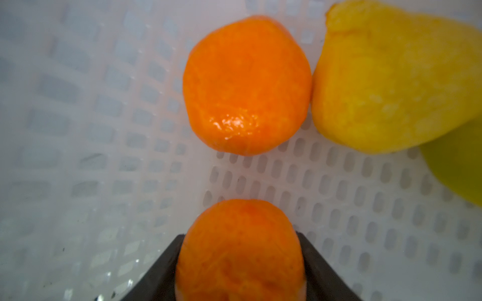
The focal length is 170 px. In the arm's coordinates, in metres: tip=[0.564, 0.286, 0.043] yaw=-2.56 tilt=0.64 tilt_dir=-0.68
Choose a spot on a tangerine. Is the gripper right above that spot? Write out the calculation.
Tangerine: at (240, 260)
Where the gripper would land: (236, 242)
Gap right in the image ≈ 0.009 m
Gap up in the image ≈ 0.007 m (measured parallel to the ground, though from here the point appears below the landing spot)
Image right, in the arm's axes = (cos(yaw), sin(yaw)) = (cos(-2.56), sin(-2.56)) = (-0.836, -0.549)
Image up, in the arm's axes = (-sin(yaw), cos(yaw)) = (0.549, -0.836)
Move = gap right × image right + gap up × image up = 0.009 × (-0.836, -0.549) + 0.007 × (0.549, -0.836) = (-0.004, -0.011) m
New position = tip + move = (0.564, 0.286) + (-0.004, -0.011) = (0.560, 0.275) m
Length of the move = √((-0.004)² + (-0.011)²) = 0.012 m
Lined up (within 0.02 m)? 0.012 < 0.02, so yes
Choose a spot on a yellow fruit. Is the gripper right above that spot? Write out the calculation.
Yellow fruit: at (386, 83)
Where the gripper would land: (236, 242)
Gap right in the image ≈ 0.058 m
Gap up in the image ≈ 0.062 m
Image right, in the arm's axes = (cos(yaw), sin(yaw)) = (cos(-2.56), sin(-2.56)) = (-0.836, -0.549)
Image up, in the arm's axes = (-sin(yaw), cos(yaw)) = (0.549, -0.836)
Move = gap right × image right + gap up × image up = 0.058 × (-0.836, -0.549) + 0.062 × (0.549, -0.836) = (-0.014, -0.084) m
New position = tip + move = (0.564, 0.286) + (-0.014, -0.084) = (0.550, 0.202) m
Length of the move = √((-0.014)² + (-0.084)²) = 0.085 m
Lined up (within 0.02 m)? 0.085 ≥ 0.02, so no
